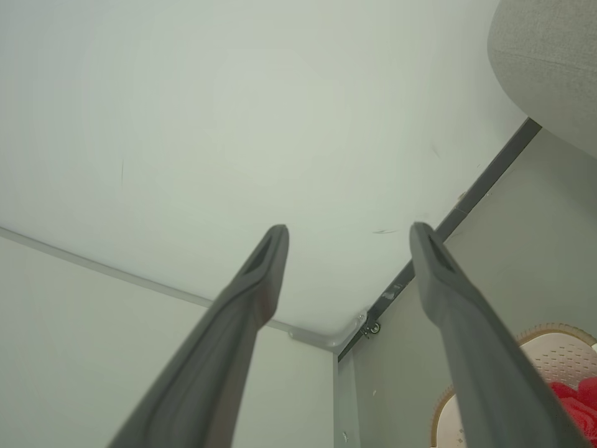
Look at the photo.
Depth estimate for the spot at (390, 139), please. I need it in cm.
The camera is 72.4 centimeters from the spot at (390, 139).
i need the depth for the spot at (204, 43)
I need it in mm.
Somewhere near 662 millimeters.
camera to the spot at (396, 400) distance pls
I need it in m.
0.786 meters, roughly.
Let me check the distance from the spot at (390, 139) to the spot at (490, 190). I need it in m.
Roughly 0.305 meters.
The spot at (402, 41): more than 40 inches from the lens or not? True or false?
false
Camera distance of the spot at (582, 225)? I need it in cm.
49.8 centimeters.
